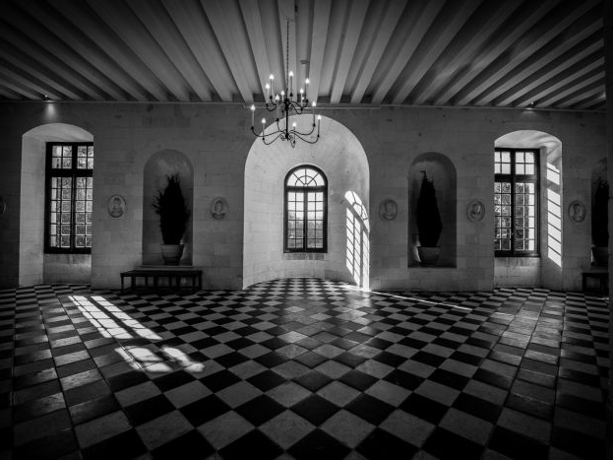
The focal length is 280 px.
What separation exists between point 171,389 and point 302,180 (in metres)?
6.42

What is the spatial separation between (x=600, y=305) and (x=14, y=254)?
1150 cm

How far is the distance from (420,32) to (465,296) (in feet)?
14.9

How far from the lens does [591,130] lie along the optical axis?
242 inches

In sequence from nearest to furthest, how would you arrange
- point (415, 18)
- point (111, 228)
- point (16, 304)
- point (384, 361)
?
point (384, 361) < point (415, 18) < point (16, 304) < point (111, 228)

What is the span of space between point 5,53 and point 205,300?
4877 mm

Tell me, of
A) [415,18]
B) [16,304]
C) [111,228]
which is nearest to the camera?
[415,18]

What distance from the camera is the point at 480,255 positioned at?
5.99 meters

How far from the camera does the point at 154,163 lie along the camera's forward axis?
6183 mm

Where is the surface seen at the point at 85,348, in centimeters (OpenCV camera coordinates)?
(-231, 123, 291)

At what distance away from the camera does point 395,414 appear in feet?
6.20

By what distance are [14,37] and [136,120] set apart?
7.04 ft

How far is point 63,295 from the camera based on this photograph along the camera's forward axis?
5.33m

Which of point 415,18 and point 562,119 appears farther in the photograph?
point 562,119

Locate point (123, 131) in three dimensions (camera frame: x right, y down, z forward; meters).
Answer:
(-3.91, -2.10, 5.96)

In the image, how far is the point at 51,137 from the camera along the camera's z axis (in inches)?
259

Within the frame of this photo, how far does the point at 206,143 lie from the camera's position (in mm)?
5923

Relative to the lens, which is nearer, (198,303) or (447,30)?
(447,30)

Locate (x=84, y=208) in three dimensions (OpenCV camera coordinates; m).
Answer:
(-5.40, -0.53, 6.79)

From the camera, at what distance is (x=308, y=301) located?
491 centimetres

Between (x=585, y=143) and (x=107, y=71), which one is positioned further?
(x=585, y=143)

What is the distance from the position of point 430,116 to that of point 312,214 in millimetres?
3735

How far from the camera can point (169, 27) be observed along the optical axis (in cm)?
379
